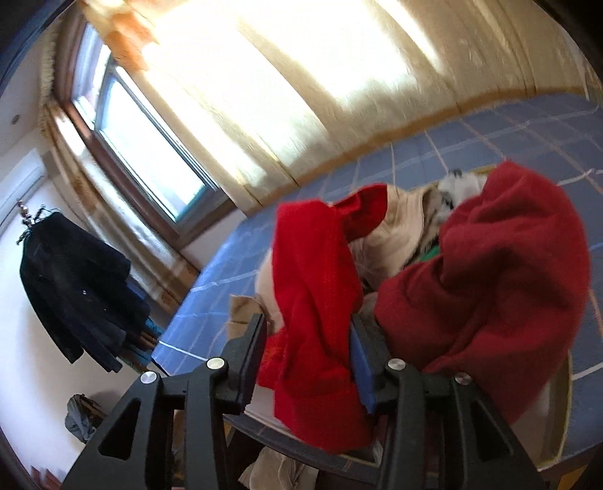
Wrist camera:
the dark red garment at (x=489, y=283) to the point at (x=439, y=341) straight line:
4 cm
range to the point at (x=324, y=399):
9 cm
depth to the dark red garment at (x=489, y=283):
8 cm
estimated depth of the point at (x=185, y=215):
117 cm
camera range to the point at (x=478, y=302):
8 cm
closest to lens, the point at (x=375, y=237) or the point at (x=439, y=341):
The point at (x=439, y=341)
